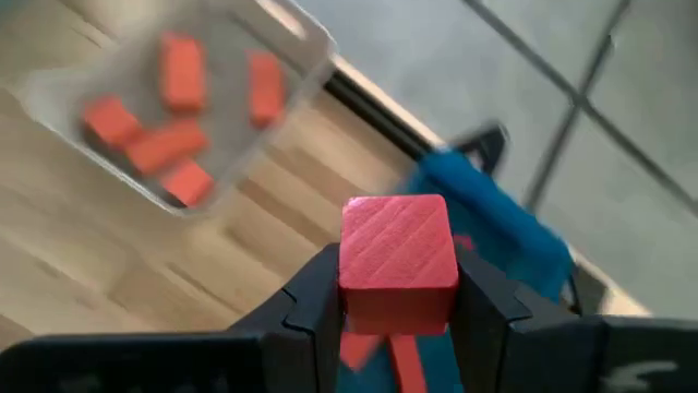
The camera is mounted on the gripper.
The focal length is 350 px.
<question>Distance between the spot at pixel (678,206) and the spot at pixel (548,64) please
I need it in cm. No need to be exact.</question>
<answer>95 cm</answer>
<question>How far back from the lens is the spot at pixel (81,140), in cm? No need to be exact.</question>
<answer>31 cm</answer>
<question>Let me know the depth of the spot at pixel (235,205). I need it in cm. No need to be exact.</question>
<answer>34 cm</answer>
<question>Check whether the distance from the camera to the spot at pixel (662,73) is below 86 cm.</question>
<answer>No</answer>
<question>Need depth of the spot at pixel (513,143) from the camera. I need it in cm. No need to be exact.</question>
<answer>144 cm</answer>
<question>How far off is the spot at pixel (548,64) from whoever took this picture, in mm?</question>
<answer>1601 mm</answer>
